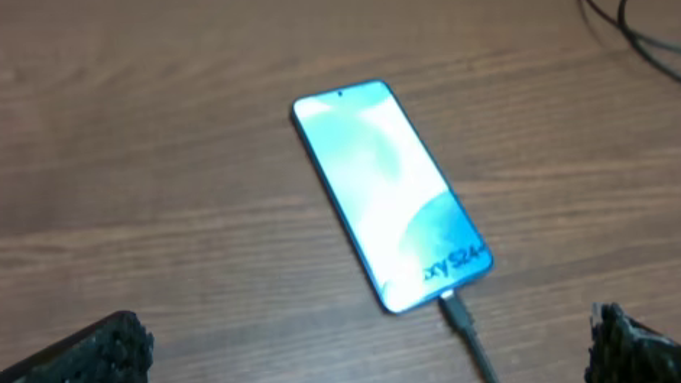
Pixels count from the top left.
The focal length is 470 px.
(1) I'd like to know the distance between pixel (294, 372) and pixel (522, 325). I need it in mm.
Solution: about 133 mm
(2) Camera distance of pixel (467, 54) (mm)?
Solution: about 386 mm
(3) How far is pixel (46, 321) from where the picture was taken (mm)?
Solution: about 244 mm
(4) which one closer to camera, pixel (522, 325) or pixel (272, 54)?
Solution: pixel (522, 325)
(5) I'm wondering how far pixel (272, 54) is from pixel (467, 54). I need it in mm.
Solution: about 162 mm
